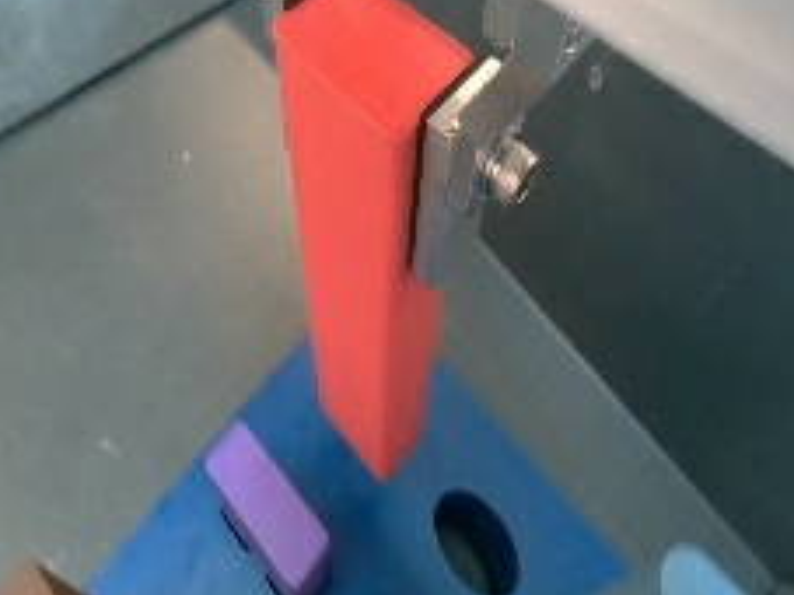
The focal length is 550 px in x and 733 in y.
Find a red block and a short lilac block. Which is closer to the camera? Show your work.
Red block: at (358, 68), depth: about 11.6 cm
Short lilac block: at (260, 502), depth: about 21.5 cm
Comparison: 11.6 < 21.5
Answer: red block
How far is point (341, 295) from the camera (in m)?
0.170
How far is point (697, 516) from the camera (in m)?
0.324
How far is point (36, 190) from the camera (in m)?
0.396
